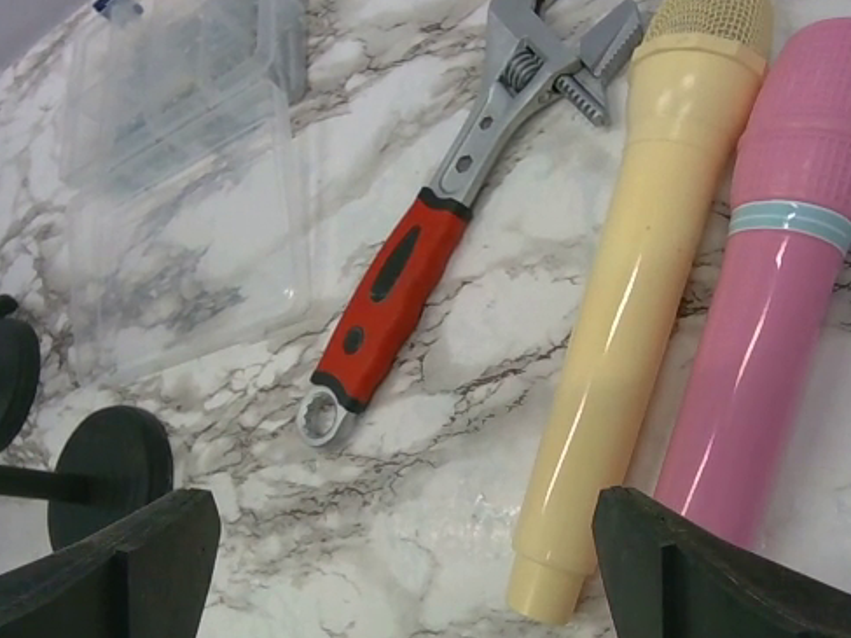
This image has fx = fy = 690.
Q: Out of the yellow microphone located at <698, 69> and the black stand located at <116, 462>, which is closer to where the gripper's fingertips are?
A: The yellow microphone.
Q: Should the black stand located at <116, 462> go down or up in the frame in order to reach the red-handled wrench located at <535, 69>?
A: Up.
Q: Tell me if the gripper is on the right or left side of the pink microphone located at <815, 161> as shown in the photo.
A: Left.
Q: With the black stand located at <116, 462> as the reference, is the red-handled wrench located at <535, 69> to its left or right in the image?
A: Right.
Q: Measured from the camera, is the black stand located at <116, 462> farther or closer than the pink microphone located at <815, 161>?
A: Farther.
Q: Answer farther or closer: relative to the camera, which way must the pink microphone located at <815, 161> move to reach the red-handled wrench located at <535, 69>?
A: Farther.
